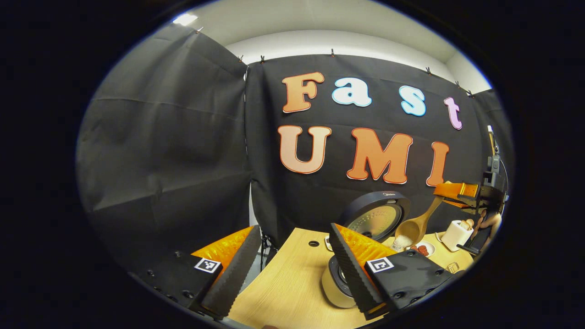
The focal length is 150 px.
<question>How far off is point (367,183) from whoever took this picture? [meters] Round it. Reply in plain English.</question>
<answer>From the viewpoint of this photo, point (367,183) is 0.72 meters away.</answer>
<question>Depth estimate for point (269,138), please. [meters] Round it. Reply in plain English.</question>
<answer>Point (269,138) sits 0.95 meters from the camera.</answer>
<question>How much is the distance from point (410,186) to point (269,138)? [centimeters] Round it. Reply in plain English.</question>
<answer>Taking depth into account, point (410,186) and point (269,138) are 96 centimeters apart.</answer>
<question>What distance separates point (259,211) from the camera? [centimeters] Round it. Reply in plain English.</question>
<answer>Along the camera's viewing axis, point (259,211) is 102 centimeters out.</answer>
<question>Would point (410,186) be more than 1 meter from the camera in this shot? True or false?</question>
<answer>False</answer>
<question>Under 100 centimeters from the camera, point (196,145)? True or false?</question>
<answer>True</answer>
